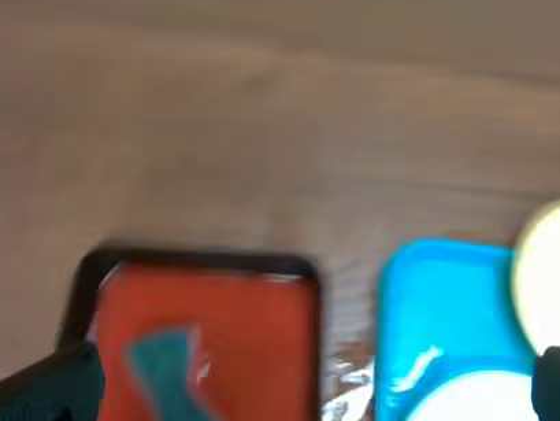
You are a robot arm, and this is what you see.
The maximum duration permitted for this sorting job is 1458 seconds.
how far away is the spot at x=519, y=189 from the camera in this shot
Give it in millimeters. 435 millimetres.
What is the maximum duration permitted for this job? 1458 seconds
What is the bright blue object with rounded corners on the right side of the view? A blue plastic tray
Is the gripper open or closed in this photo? The gripper is open.
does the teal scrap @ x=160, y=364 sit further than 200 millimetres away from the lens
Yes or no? Yes.
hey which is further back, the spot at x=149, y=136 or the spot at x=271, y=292 The spot at x=149, y=136.
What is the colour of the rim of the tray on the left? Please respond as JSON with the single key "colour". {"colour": "black"}
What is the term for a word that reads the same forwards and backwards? Such a word is called a palindrome.
